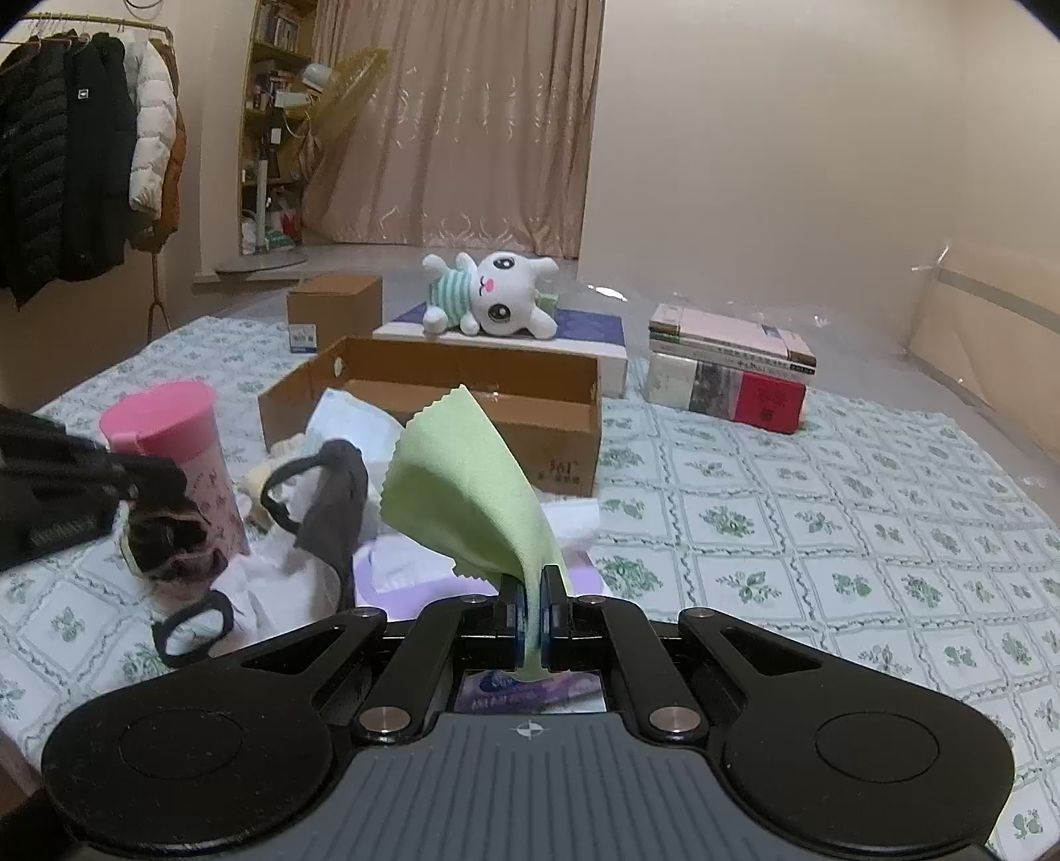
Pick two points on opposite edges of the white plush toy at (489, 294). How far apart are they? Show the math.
Real size ≈ 15.3 cm
Edges: (428, 293), (538, 295)
Apparent size = √((538 - 428)² + (295 - 293)²) = 110 px
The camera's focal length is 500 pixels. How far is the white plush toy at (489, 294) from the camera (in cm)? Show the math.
Depth = focal length · real size / apparent size = 500 · 15.3 / 110 = 69.5 cm
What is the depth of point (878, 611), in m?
0.318
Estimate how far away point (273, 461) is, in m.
0.368
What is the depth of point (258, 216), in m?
1.545
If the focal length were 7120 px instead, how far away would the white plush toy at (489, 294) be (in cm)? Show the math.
Depth = focal length · real size / apparent size = 7120 · 15.3 / 110 = 990.3 cm
